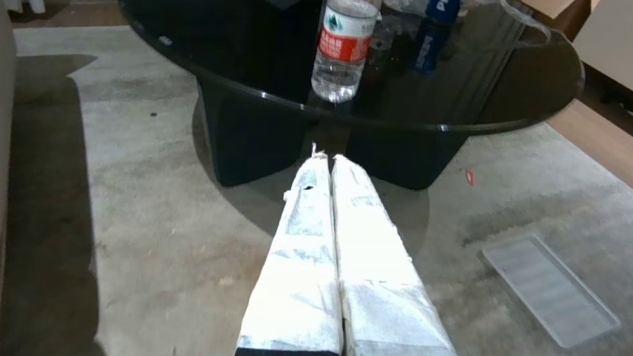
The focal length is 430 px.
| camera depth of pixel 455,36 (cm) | 85 |
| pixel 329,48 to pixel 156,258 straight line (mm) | 562 |
